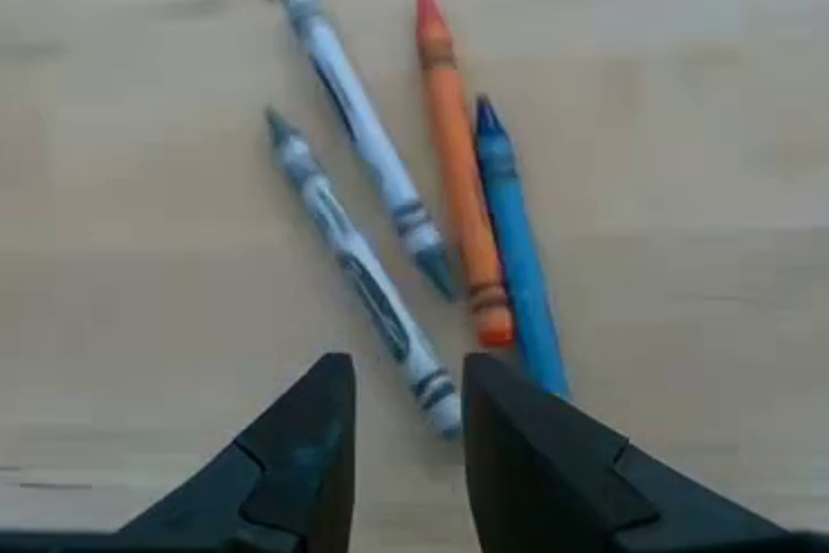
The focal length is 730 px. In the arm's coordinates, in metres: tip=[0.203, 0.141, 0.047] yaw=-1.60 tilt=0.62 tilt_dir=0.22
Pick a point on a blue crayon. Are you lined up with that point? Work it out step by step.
Blue crayon: pixel (535, 336)
Spot straight below the gripper: (440, 412)
Offset right in the picture ~ 0.022 m
Offset up in the picture ~ 0.016 m
Picture right, in the arm's axes = (cos(yaw), sin(yaw)) = (cos(-1.60), sin(-1.60)) = (-0.029, -1.000)
Picture up, in the arm's axes = (-sin(yaw), cos(yaw)) = (1.000, -0.029)
Move = offset right * picture right + offset up * picture up = 0.022 * (-0.029, -1.000) + 0.016 * (1.000, -0.029) = (0.015, -0.022) m
Target = tip + move = (0.203, 0.141) + (0.015, -0.022) = (0.218, 0.119) m
Length of the move = sqrt(0.015**2 + (-0.022)**2) = 0.027 m
Lined up (within 0.02 m)? 0.027 >= 0.02, so no
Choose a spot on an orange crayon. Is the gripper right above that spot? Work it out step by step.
Orange crayon: pixel (436, 41)
Spot straight below the gripper: (440, 412)
Offset right in the picture ~ 0.003 m
Offset up in the picture ~ 0.089 m
Picture right, in the arm's axes = (cos(yaw), sin(yaw)) = (cos(-1.60), sin(-1.60)) = (-0.029, -1.000)
Picture up, in the arm's axes = (-sin(yaw), cos(yaw)) = (1.000, -0.029)
Move = offset right * picture right + offset up * picture up = 0.003 * (-0.029, -1.000) + 0.089 * (1.000, -0.029) = (0.089, -0.006) m
Target = tip + move = (0.203, 0.141) + (0.089, -0.006) = (0.292, 0.135) m
Length of the move = sqrt(0.089**2 + (-0.006)**2) = 0.089 m
Lined up (within 0.02 m)? 0.089 >= 0.02, so no
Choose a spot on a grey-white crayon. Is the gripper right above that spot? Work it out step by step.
Grey-white crayon: pixel (315, 34)
Spot straight below the gripper: (440, 412)
Offset right in the picture ~ -0.028 m
Offset up in the picture ~ 0.094 m
Picture right, in the arm's axes = (cos(yaw), sin(yaw)) = (cos(-1.60), sin(-1.60)) = (-0.029, -1.000)
Picture up, in the arm's axes = (-sin(yaw), cos(yaw)) = (1.000, -0.029)
Move = offset right * picture right + offset up * picture up = -0.028 * (-0.029, -1.000) + 0.094 * (1.000, -0.029) = (0.095, 0.025) m
Target = tip + move = (0.203, 0.141) + (0.095, 0.025) = (0.298, 0.166) m
Length of the move = sqrt(0.095**2 + 0.025**2) = 0.098 m
Lined up (within 0.02 m)? 0.098 >= 0.02, so no
